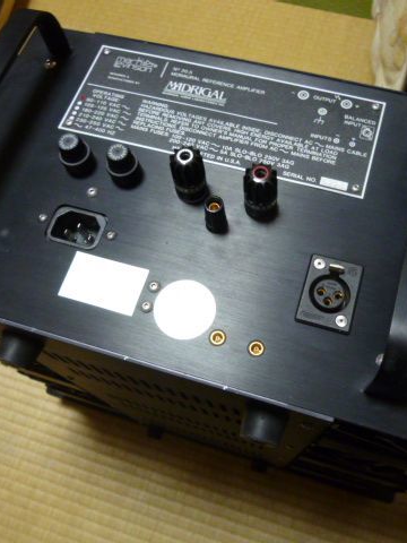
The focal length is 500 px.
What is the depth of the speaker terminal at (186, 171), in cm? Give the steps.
Edge pixels: (183, 146), (194, 204)
Actual size ≈ 3.0 cm
Size in pixels = √((194 - 183)² + (204 - 146)²) = 59 px
Distance from the camera = focal length × actual size / size in pixels = 500 × 3.0 / 59 = 25.4 cm
